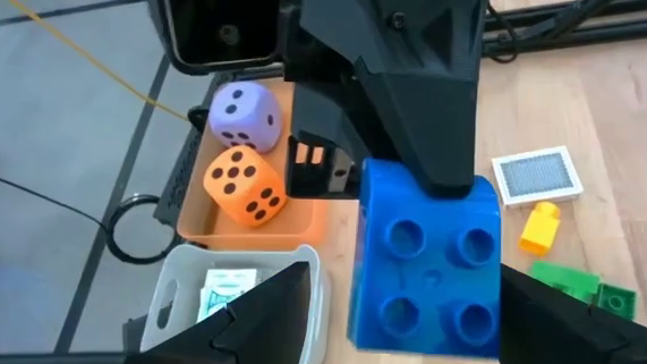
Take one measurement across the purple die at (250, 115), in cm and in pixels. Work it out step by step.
True span: about 10.2 cm
Edge pixels: (209, 107), (280, 121)
Span in pixels = sqrt((280 - 209)^2 + (121 - 107)^2) = 72 px
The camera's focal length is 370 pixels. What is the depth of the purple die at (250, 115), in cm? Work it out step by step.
Distance from the camera = focal length * true span / span in pixels = 370 * 10.2 / 72 = 52.4 cm
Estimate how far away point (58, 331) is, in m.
1.493
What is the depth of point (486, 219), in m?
0.085
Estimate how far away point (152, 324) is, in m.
0.412
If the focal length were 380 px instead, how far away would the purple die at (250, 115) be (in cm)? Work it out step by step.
Distance from the camera = focal length * true span / span in pixels = 380 * 10.2 / 72 = 53.8 cm
